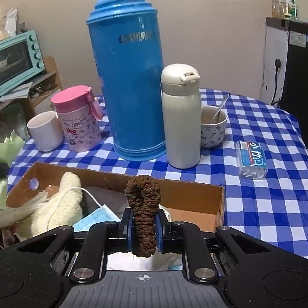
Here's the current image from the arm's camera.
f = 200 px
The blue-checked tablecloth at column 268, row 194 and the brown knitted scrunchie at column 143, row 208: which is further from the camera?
the blue-checked tablecloth
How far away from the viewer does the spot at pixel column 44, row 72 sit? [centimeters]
112.8 cm
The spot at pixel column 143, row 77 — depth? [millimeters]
331 mm
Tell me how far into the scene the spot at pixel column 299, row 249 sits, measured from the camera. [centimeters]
22.8 cm
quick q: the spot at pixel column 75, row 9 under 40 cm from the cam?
nope
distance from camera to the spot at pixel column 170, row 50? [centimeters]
97.0 cm
